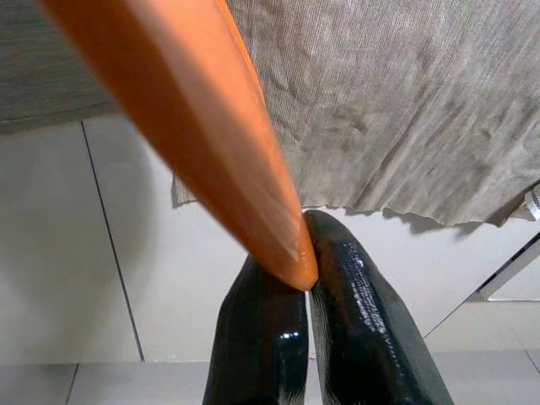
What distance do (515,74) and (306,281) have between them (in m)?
0.27

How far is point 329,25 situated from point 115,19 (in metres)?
0.19

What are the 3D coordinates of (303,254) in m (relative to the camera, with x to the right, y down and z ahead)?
(0.007, 0.013, 0.070)

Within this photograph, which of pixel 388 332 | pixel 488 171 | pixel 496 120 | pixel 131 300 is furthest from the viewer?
pixel 131 300

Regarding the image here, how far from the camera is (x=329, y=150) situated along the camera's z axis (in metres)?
0.29

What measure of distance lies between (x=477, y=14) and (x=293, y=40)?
0.395 ft

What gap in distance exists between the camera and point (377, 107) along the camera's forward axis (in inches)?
10.16

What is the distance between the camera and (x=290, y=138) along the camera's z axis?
27.9 cm

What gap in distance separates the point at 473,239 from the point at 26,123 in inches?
20.10

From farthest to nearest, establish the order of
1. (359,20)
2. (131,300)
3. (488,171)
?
(131,300), (488,171), (359,20)

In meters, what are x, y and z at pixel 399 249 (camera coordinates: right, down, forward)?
(0.171, 0.072, 0.438)

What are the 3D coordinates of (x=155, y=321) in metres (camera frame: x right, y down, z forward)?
(-0.175, 0.196, 0.514)

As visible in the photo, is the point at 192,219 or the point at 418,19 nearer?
the point at 418,19

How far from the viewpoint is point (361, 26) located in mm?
212

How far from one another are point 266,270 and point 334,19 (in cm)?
19.1

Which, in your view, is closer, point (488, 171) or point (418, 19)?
point (418, 19)

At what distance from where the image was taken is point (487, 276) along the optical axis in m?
0.53

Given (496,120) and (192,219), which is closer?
(496,120)

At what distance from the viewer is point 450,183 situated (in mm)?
337

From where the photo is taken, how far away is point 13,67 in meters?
0.22

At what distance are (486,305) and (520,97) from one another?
0.47 m

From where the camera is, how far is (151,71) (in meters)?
0.06

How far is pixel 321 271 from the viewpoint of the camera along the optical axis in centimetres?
7.1
